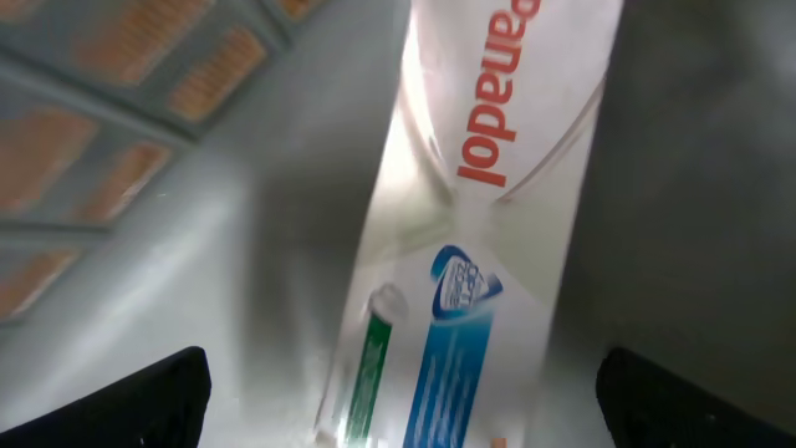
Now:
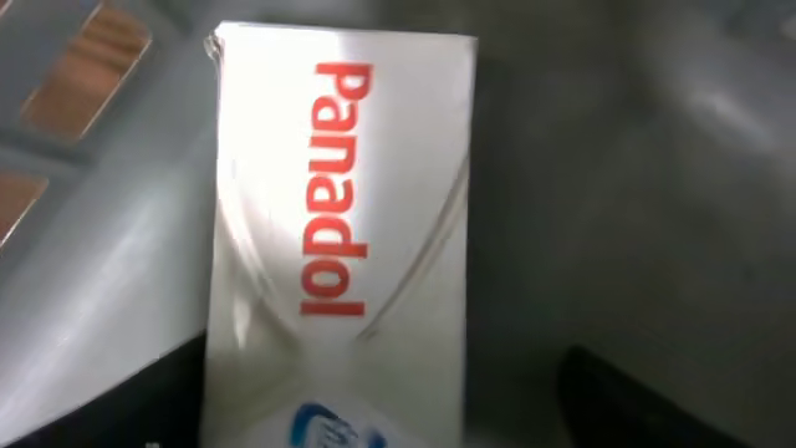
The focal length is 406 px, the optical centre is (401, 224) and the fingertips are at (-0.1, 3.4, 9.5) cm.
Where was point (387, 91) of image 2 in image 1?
[549, 17]
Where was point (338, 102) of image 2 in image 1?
[511, 17]
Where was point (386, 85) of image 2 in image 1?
[549, 11]
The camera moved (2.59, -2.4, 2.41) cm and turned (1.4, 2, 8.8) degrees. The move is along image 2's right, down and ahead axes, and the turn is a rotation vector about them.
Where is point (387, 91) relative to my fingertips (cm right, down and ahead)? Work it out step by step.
In image 1: (549, 17)
Lens distortion: small
Corrected for the turn = (549, 17) rotated by (-1.4, -2, -8.8) degrees = (500, 13)
Shift in x = 500 - 387 = 113 px
Pixels from centre = 500 - 401 = 99 px
Depth = (focal length * move right - pixels from centre * move ahead) / shift = (406 * 2.59 - 99 * 2.41) / 113 = (1051.54 - 238.59) / 113 = 812.95 / 113 = 7.2 cm
Right of the camera = (x - centre x) * depth / focal length = (387 - 401) * 7.2 / 406 = -0.2 cm
Down from the camera = (y - centre y) * depth / focal length = (91 - 224) * 7.2 / 406 = -2.4 cm
From the fingertips = (right, down, depth) - fingertips = (-0.2, -2.4, 7.2) - (-0.1, 3.4, 9.5) = (-0.1, -5.8, -2.3) cm
If I closed now, would that point be between the fingertips? no
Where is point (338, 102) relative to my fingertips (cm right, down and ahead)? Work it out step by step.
In image 1: (511, 17)
Lens distortion: small
Corrected for the turn = (511, 17) rotated by (-1.4, -2, -8.8) degrees = (463, 18)
Shift in x = 463 - 338 = 125 px
Pixels from centre = 463 - 401 = 62 px
Depth = (focal length * move right - pixels from centre * move ahead) / shift = (406 * 2.59 - 62 * 2.41) / 125 = (1051.54 - 149.42) / 125 = 902.12 / 125 = 7.2 cm
Right of the camera = (x - centre x) * depth / focal length = (338 - 401) * 7.2 / 406 = -1.1 cm
Down from the camera = (y - centre y) * depth / focal length = (102 - 224) * 7.2 / 406 = -2.2 cm
From the fingertips = (right, down, depth) - fingertips = (-1.1, -2.2, 7.2) - (-0.1, 3.4, 9.5) = (-1.0, -5.6, -2.3) cm
If I closed now, would that point be between the fingertips? no
